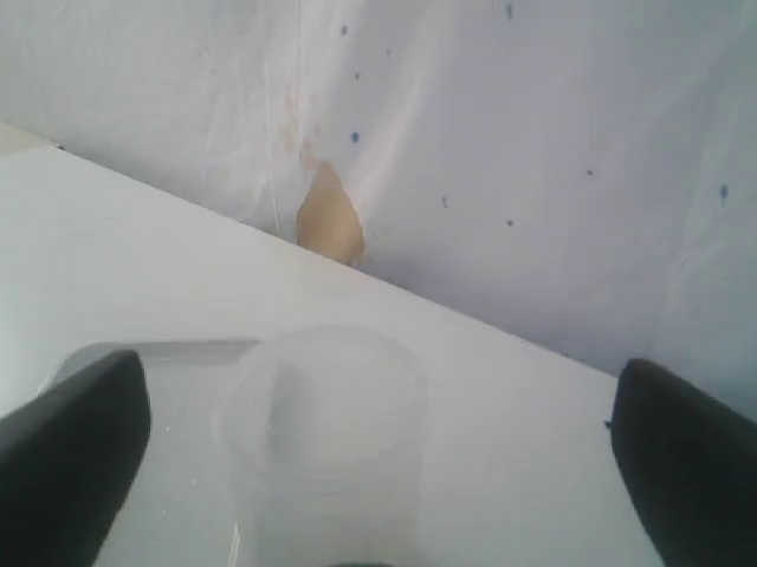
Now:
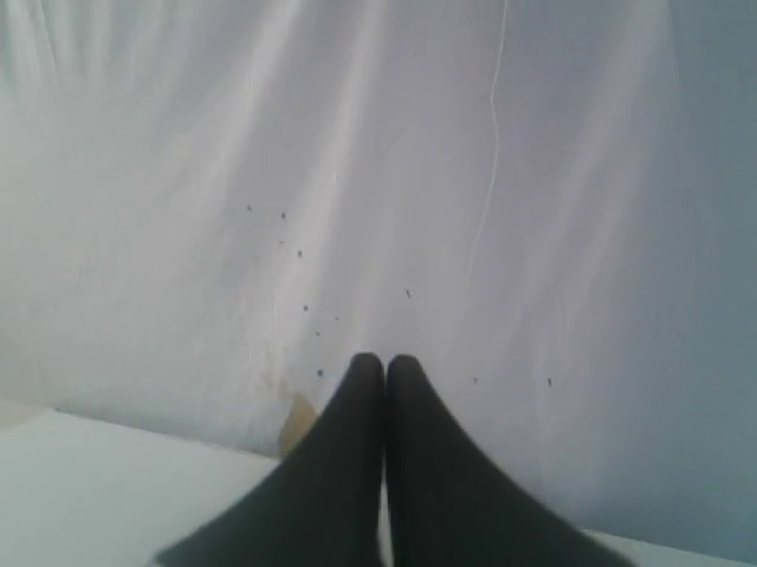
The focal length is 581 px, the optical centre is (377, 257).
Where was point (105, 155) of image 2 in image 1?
out of view
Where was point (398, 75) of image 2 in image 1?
out of view
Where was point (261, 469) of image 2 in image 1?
[271, 252]
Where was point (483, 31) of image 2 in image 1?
out of view
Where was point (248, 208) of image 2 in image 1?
out of view
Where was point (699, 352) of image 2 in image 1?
out of view
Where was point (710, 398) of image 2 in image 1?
out of view
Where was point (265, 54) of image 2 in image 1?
out of view
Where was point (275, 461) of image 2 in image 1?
[289, 245]
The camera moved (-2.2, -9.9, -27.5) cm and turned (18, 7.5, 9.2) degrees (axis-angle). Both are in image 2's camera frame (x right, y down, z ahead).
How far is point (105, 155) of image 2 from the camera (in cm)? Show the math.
Match in image 1: out of view, so can't triangulate
Depth by eye ≈ 90.7 cm
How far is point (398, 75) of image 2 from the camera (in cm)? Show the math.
Match in image 1: out of view, so can't triangulate
Depth by eye ≈ 67.0 cm
